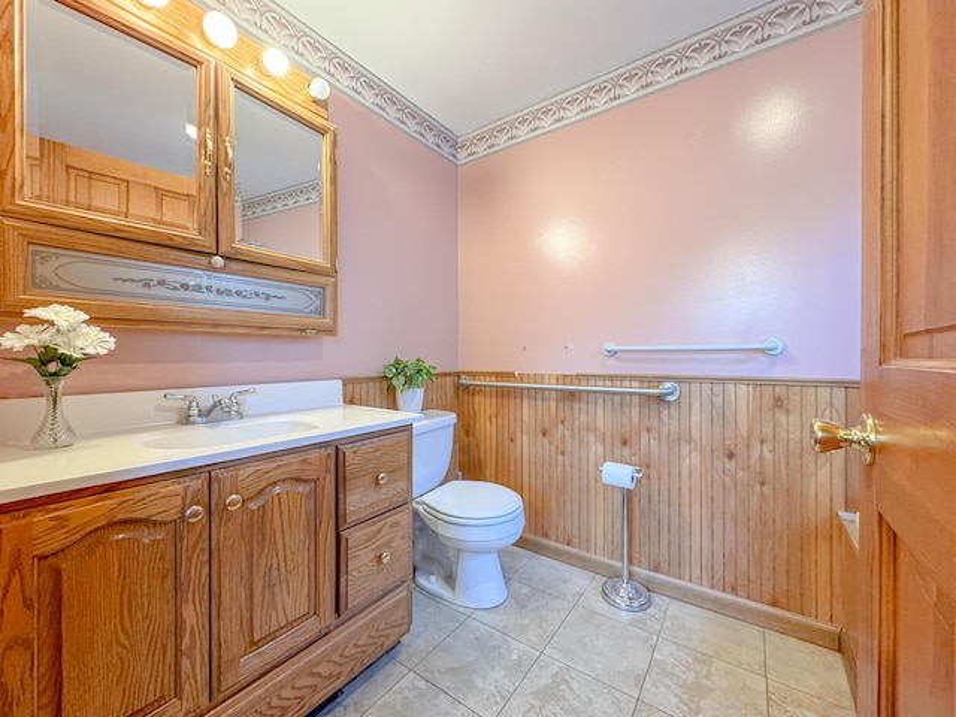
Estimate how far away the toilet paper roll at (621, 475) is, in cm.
157.0
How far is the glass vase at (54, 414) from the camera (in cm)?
87.7
